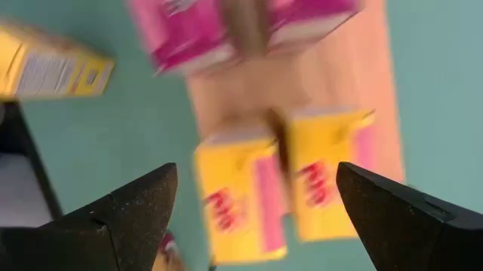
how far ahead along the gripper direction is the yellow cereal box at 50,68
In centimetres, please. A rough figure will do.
11 centimetres
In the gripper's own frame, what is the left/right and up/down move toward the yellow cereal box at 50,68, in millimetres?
left 164 millimetres, up 38 millimetres
